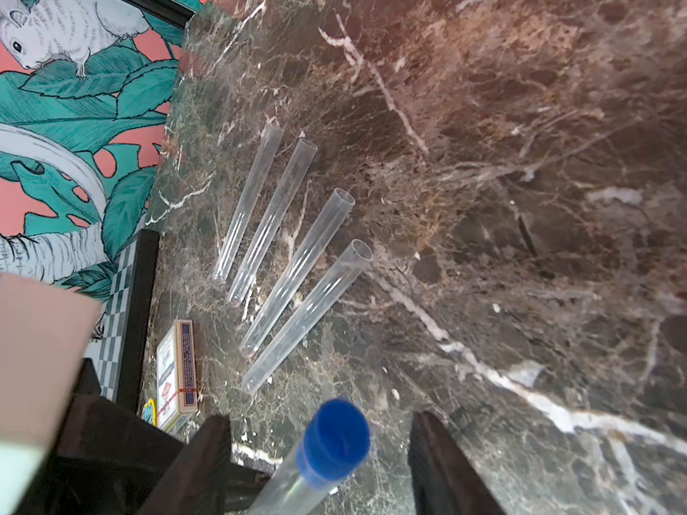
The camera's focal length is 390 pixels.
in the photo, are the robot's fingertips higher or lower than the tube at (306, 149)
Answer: lower
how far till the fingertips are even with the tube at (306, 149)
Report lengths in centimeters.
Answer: 20.4 cm
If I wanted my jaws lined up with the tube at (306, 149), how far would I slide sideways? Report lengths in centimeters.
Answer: left 0.8 cm
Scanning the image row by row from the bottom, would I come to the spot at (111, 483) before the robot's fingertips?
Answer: yes
